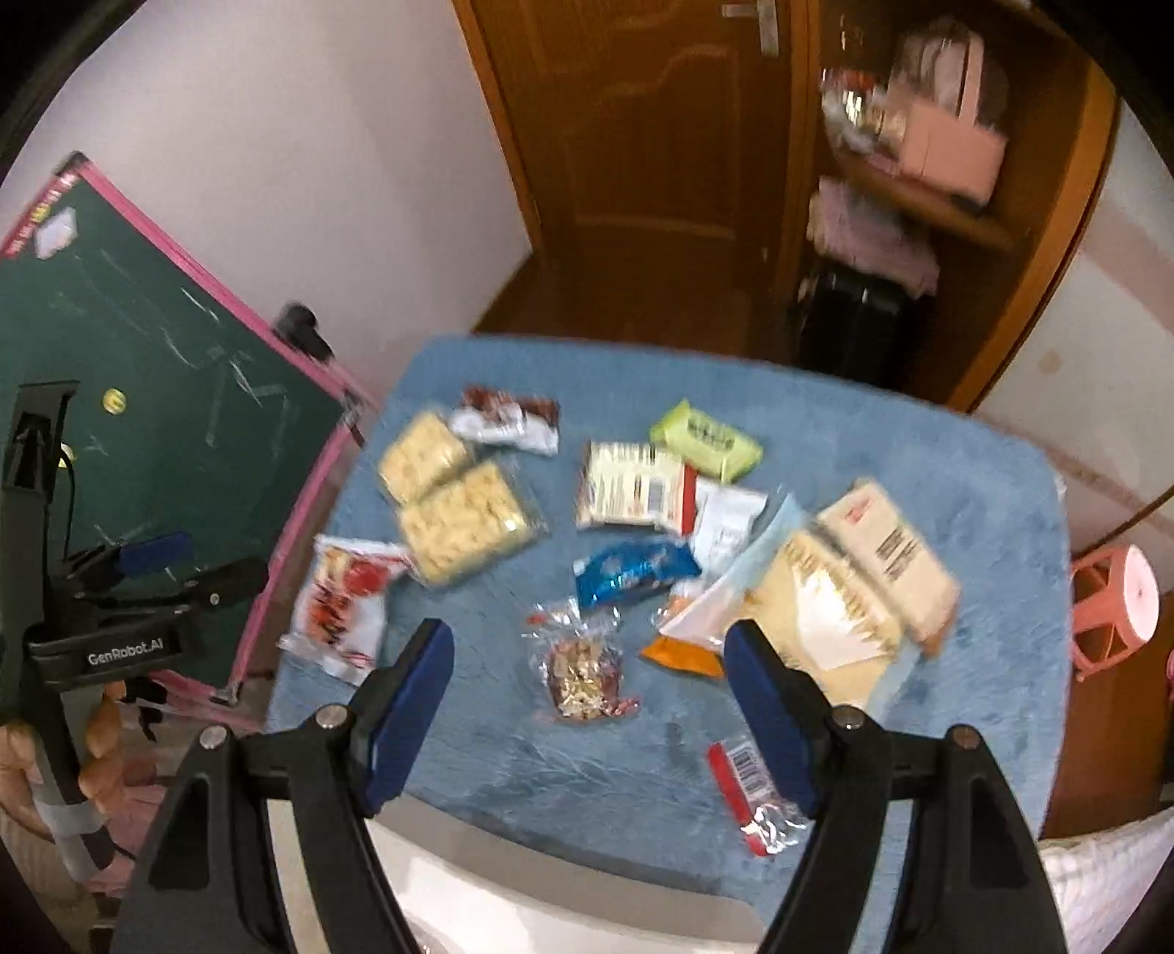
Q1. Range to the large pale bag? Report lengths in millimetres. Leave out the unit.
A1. 233

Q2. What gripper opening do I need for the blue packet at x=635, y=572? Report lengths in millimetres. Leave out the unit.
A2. 39

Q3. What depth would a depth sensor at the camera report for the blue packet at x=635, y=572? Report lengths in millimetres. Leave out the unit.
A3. 271

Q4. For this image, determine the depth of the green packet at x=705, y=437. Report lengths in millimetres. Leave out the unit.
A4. 314

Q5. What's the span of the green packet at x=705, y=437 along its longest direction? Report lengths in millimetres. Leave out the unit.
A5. 77

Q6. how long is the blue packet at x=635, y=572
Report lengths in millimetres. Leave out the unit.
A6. 78

